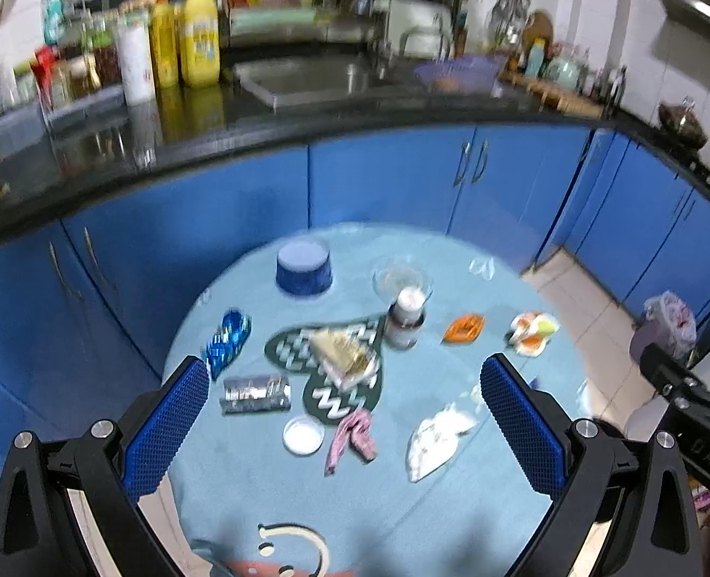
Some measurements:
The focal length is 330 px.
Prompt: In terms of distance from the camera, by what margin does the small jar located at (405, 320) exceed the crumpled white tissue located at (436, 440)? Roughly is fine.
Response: It's 0.07 meters farther away.

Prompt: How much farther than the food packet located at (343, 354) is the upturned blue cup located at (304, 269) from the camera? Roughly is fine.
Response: 0.06 meters farther.

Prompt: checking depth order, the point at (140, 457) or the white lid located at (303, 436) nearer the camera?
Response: The point at (140, 457), by the look of it.

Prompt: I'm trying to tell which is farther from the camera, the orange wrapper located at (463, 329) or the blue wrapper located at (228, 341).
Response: The farther one is the orange wrapper.

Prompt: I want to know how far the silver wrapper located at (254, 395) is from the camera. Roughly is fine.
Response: The camera is 0.33 meters from the silver wrapper located at (254, 395).

